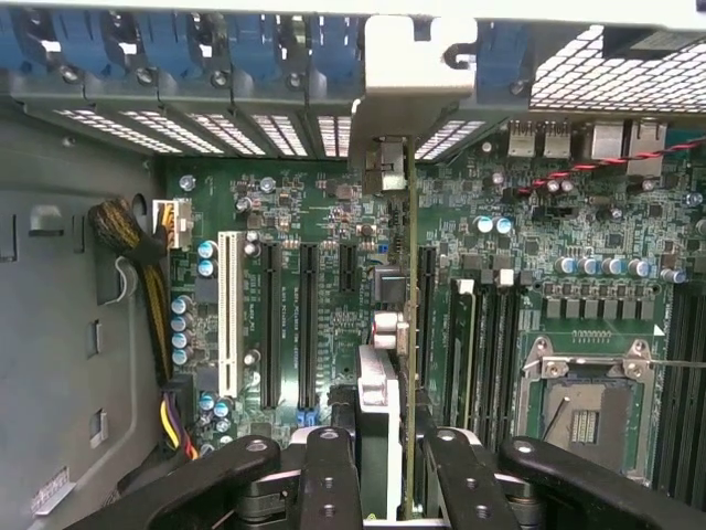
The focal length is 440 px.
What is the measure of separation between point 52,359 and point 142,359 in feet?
0.23

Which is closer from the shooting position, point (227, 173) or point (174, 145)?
point (174, 145)

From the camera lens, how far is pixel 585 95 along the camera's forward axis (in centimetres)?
17.2

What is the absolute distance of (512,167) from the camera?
0.23 meters

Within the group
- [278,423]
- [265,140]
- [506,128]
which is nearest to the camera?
[265,140]

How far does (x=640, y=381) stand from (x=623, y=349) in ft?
0.07

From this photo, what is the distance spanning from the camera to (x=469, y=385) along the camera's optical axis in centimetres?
23.8

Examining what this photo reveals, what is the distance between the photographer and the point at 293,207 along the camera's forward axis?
23.0 centimetres

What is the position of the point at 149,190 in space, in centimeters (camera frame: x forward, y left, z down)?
(22.1, 10.3, -4.1)

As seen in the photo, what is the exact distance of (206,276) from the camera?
0.23 meters

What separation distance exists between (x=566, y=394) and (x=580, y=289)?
5.9 centimetres

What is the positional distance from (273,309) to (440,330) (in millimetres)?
91

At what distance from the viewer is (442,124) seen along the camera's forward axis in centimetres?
14.0

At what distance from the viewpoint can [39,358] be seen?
0.471 ft

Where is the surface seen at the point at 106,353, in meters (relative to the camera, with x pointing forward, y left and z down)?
(0.186, 0.106, 0.036)

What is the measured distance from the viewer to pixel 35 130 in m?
0.14

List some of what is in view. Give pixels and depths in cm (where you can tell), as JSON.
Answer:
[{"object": "gpu", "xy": [410, 276]}, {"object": "square CPU socket", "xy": [585, 409], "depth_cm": 24.2}]

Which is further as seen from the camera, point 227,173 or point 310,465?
point 227,173
